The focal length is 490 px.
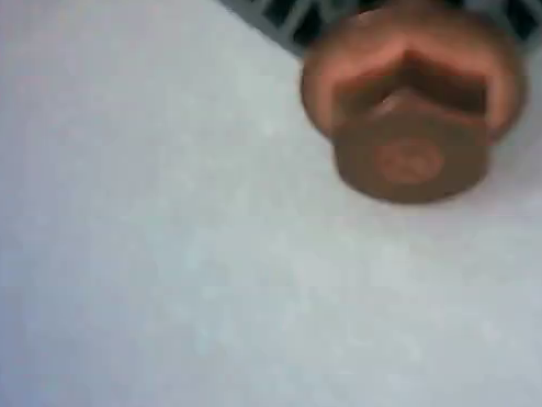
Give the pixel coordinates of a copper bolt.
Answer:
(408,104)

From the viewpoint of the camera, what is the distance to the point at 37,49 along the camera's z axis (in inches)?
4.62

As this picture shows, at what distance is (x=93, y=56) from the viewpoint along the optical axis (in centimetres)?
12.0

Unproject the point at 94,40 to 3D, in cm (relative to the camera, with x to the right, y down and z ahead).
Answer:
(-4.2, -3.9, 11.9)

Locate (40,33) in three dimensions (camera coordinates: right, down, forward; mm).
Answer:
(-54, -40, 116)

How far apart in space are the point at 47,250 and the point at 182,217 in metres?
0.039

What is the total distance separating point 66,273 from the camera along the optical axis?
0.149 m

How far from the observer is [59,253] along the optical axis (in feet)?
0.476

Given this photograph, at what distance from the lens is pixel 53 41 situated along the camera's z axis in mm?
117

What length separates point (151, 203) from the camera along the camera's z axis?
142mm

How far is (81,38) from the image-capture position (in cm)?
11.8

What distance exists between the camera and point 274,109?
5.31 inches
